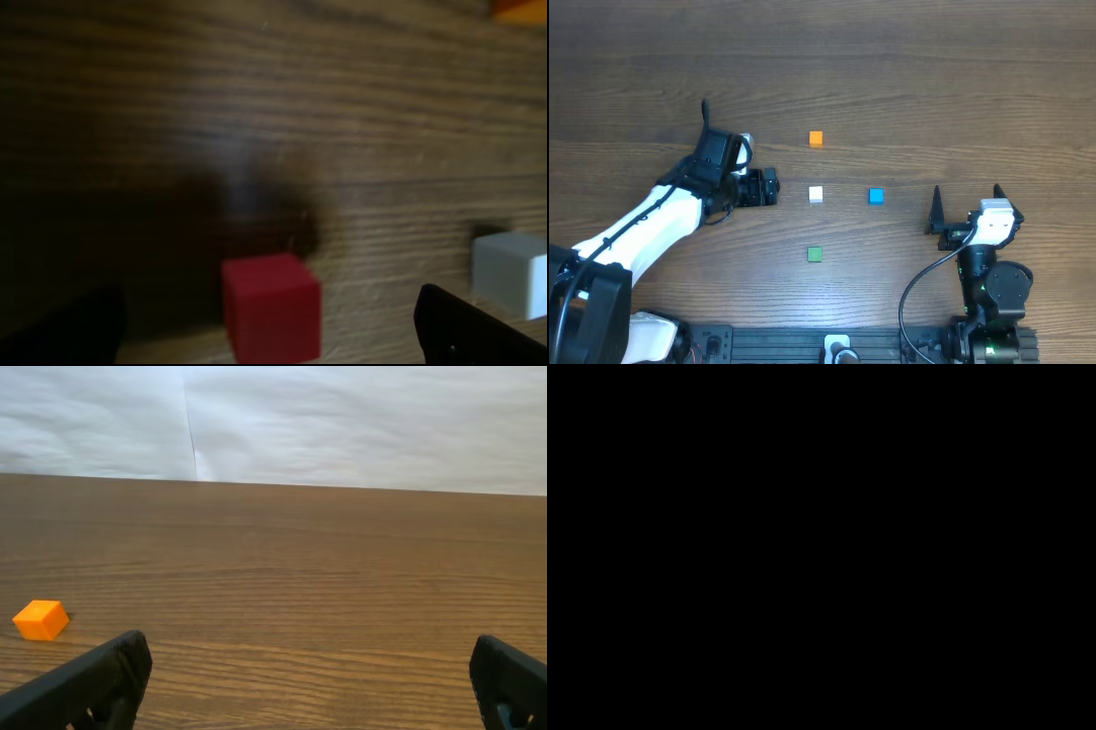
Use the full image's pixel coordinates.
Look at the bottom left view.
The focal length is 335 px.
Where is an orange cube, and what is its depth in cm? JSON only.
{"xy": [40, 619], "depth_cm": 29.8}
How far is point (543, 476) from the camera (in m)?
0.598
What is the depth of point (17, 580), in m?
0.380
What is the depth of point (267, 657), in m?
0.302
